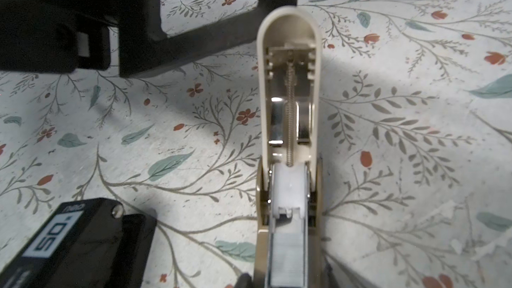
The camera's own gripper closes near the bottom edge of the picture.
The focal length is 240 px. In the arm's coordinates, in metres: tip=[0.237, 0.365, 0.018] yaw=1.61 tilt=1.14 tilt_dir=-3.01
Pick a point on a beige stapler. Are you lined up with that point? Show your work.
Beige stapler: at (287, 275)
Going straight down, the gripper lands at: (284, 287)
Offset right in the picture: about 0.004 m
Offset up in the picture: about 0.001 m
Picture right, in the arm's axes = (cos(yaw), sin(yaw)) = (cos(1.61), sin(1.61)) = (-0.039, 0.999)
Picture up, in the arm's axes = (-sin(yaw), cos(yaw)) = (-0.999, -0.039)
Move = offset right * picture right + offset up * picture up = 0.004 * (-0.039, 0.999) + 0.001 * (-0.999, -0.039) = (-0.001, 0.004) m
Goal = tip + move = (0.237, 0.365) + (-0.001, 0.004) = (0.236, 0.369) m
Distance to move = sqrt((-0.001)^2 + 0.004^2) = 0.004 m
Lined up (within 0.02 m)? 0.004 < 0.02, so yes
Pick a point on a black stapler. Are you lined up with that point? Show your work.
Black stapler: at (67, 287)
Going straight down, the gripper lands at: (284, 287)
Offset right in the picture: about -0.078 m
Offset up in the picture: about -0.001 m
Picture right, in the arm's axes = (cos(yaw), sin(yaw)) = (cos(1.61), sin(1.61)) = (-0.039, 0.999)
Picture up, in the arm's axes = (-sin(yaw), cos(yaw)) = (-0.999, -0.039)
Move = offset right * picture right + offset up * picture up = -0.078 * (-0.039, 0.999) + (-0.001) * (-0.999, -0.039) = (0.004, -0.078) m
Goal = tip + move = (0.237, 0.365) + (0.004, -0.078) = (0.241, 0.287) m
Distance to move = sqrt(0.004^2 + (-0.078)^2) = 0.078 m
Lined up (within 0.02 m)? 0.078 >= 0.02, so no
